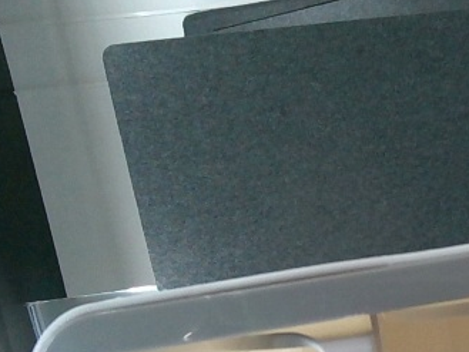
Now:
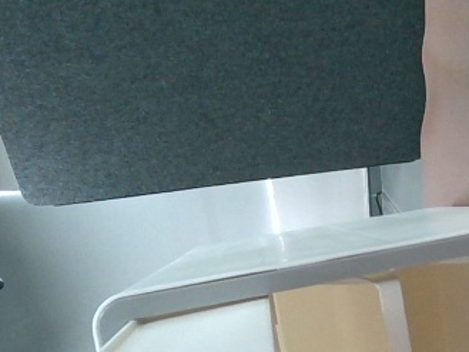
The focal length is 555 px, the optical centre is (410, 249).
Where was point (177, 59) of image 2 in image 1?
[299, 155]
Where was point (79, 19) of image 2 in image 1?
[215, 125]
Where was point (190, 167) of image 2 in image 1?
[307, 258]
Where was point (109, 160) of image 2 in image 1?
[233, 253]
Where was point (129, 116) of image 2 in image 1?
[253, 211]
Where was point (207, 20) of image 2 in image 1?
[327, 118]
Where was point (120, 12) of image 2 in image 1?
[251, 116]
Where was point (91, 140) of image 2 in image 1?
[219, 234]
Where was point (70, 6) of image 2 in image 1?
[209, 114]
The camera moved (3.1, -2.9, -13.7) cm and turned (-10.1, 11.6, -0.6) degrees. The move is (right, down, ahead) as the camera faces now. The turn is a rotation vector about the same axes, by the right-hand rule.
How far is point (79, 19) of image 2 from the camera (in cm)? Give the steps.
Match in image 1: (215, 125)
Lens distortion: too large to triangulate
Depth by eye ≈ 220.5 cm
